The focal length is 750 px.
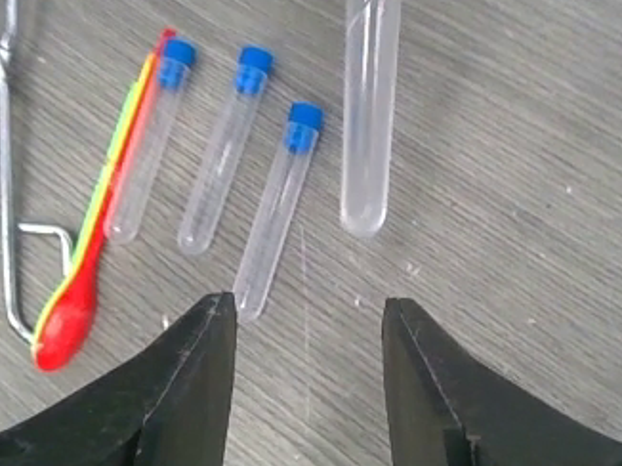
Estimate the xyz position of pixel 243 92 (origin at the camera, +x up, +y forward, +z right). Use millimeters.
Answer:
(55, 296, -27)

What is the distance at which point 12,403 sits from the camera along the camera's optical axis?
29.0 cm

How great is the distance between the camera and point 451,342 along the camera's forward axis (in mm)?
115

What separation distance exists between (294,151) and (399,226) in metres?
0.050

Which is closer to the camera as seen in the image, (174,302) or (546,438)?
(546,438)

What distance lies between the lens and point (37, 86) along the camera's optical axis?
32.2 centimetres

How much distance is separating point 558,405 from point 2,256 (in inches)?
8.69

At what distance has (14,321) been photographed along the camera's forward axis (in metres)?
0.294

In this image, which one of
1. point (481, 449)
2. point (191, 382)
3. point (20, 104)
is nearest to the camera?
point (481, 449)

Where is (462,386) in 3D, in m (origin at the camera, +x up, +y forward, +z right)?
(-0.019, 0.095, 0.019)

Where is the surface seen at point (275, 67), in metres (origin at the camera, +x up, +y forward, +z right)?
(0.066, 0.301, -0.014)

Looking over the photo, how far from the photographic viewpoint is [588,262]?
0.259m

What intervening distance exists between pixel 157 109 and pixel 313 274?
0.094 metres

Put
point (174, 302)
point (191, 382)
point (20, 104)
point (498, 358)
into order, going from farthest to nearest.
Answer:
1. point (20, 104)
2. point (174, 302)
3. point (498, 358)
4. point (191, 382)

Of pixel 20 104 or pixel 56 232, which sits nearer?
pixel 56 232

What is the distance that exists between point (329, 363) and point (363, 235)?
0.157ft

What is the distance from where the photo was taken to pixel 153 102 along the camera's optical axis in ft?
0.995

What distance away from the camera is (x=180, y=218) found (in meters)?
0.294

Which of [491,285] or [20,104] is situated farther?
[20,104]

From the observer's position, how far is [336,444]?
0.262m

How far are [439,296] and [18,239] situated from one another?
0.171m

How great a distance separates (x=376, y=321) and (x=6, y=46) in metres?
0.199

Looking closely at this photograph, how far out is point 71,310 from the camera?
28.2 cm
